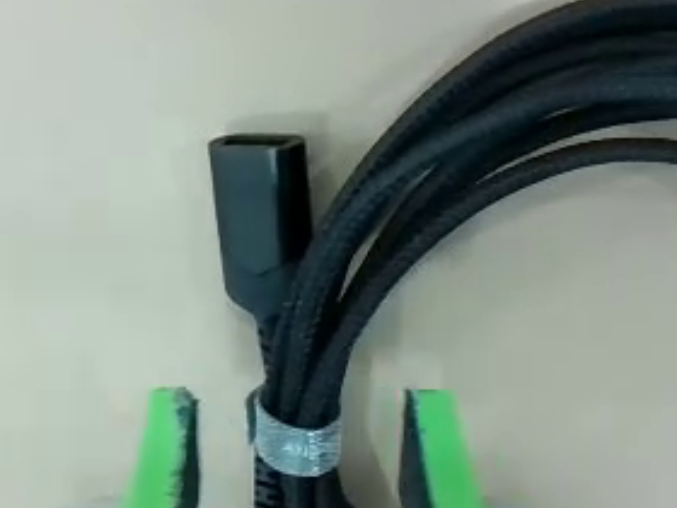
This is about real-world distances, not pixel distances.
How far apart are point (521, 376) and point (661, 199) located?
44 mm

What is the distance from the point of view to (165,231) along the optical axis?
16.7 cm

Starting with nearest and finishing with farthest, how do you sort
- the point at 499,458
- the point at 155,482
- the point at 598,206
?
the point at 155,482
the point at 598,206
the point at 499,458

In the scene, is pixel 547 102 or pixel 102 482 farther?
pixel 102 482

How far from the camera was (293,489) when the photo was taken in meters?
0.165

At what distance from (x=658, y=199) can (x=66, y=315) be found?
120mm

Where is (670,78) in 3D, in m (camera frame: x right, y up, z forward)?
(0.053, 0.028, 0.131)

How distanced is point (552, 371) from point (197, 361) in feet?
0.234

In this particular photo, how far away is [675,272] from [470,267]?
0.129 ft

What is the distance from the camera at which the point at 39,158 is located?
164 mm

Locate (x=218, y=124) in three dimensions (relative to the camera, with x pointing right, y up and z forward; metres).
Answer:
(-0.022, 0.024, 0.158)

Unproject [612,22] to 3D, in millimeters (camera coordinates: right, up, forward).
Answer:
(44, 37, 134)

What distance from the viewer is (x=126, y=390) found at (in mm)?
181

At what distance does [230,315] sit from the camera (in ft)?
0.562

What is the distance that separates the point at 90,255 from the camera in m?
0.171

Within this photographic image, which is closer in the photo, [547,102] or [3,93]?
[547,102]

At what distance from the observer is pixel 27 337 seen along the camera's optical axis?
7.07 inches

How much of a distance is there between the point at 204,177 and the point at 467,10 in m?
0.057

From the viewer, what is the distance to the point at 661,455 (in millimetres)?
170

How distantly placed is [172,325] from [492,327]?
6.3 centimetres

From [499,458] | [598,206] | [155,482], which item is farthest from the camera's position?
[499,458]

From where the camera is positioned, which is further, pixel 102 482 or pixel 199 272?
pixel 102 482

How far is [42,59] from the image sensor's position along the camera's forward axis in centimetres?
15.7
